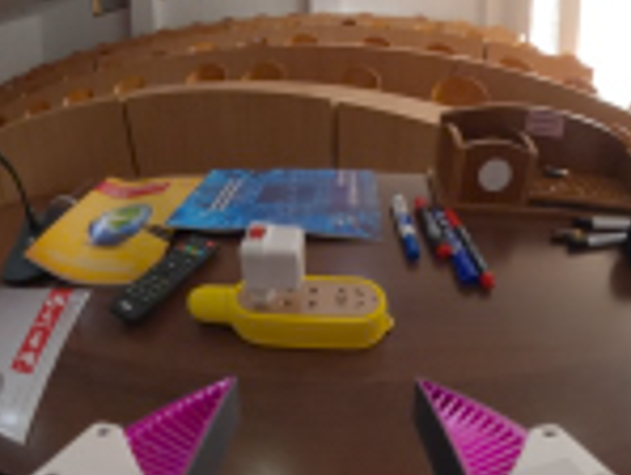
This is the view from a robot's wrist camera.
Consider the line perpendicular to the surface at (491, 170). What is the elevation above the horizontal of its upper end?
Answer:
3 degrees
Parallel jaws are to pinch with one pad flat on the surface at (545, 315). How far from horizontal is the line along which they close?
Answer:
90 degrees
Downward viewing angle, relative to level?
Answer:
34 degrees
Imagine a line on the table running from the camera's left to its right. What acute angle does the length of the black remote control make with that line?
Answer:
64 degrees
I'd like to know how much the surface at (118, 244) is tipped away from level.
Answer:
2 degrees
